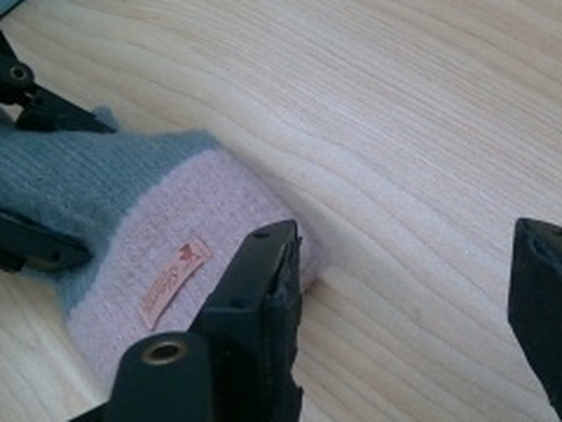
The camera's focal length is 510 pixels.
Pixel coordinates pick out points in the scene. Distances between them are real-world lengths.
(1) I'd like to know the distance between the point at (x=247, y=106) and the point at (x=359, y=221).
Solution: As the crow flies, the point at (x=247, y=106) to the point at (x=359, y=221) is 3.2 in.
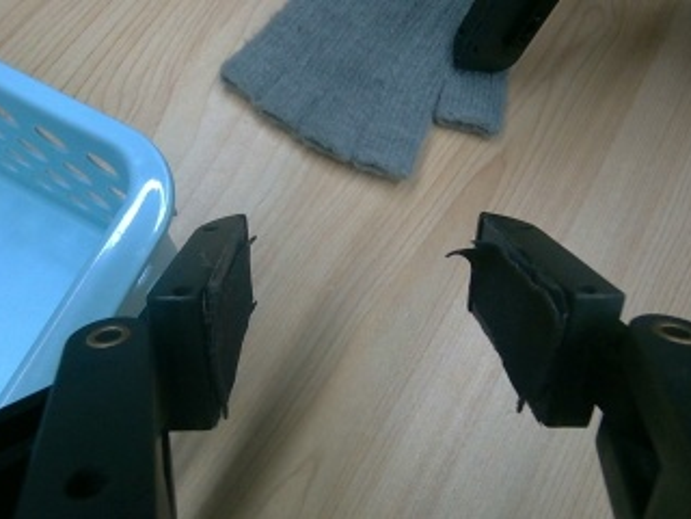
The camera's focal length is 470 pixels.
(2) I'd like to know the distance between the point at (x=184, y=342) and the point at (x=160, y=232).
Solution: As the crow flies, the point at (x=184, y=342) to the point at (x=160, y=232) is 1.1 in.
